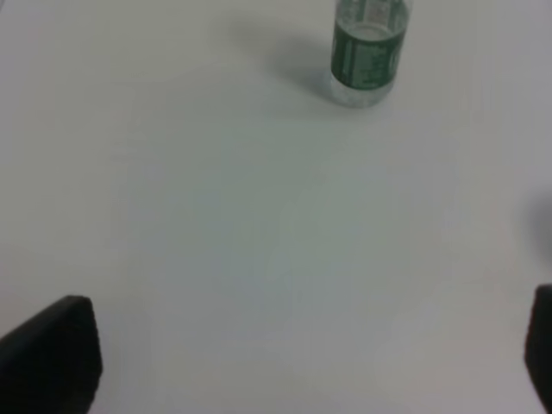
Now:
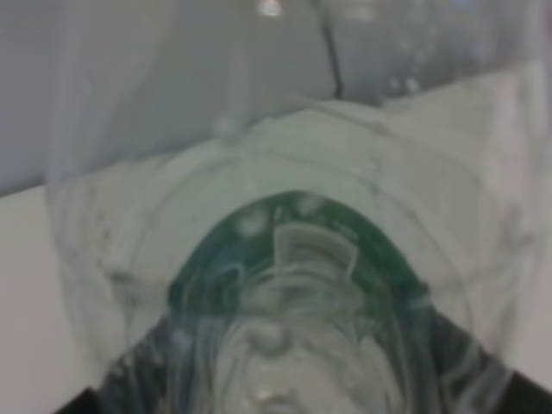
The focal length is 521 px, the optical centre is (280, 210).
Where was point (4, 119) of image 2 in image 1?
out of view
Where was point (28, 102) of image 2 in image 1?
out of view
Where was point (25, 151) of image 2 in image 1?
out of view
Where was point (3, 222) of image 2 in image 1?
out of view
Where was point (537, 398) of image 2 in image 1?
on the gripper
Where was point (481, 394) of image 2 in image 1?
on the gripper
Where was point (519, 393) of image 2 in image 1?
on the gripper
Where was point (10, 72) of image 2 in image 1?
out of view
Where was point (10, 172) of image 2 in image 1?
out of view
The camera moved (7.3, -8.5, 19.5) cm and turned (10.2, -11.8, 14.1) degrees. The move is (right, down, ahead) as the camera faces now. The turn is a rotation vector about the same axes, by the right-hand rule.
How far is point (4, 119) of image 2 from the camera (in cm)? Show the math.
In image 1: out of view, so can't triangulate
Depth: about 37.4 cm
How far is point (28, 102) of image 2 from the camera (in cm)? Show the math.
In image 1: out of view, so can't triangulate
Depth: about 37.1 cm
